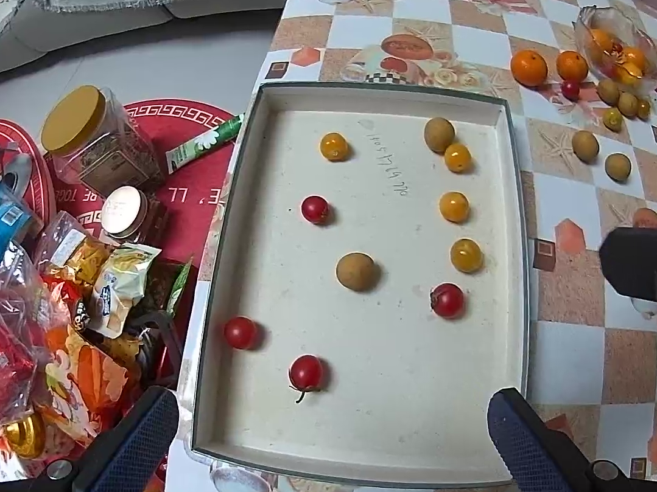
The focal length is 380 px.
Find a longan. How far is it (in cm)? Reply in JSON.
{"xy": [357, 272], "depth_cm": 24.9}
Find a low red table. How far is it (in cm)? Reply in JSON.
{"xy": [182, 183], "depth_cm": 53.9}
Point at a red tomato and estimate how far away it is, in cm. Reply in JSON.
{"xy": [306, 372], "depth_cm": 23.8}
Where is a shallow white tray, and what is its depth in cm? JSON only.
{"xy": [389, 97], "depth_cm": 28.8}
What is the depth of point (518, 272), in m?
0.240
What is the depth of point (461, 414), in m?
0.240
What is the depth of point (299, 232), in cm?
28.3
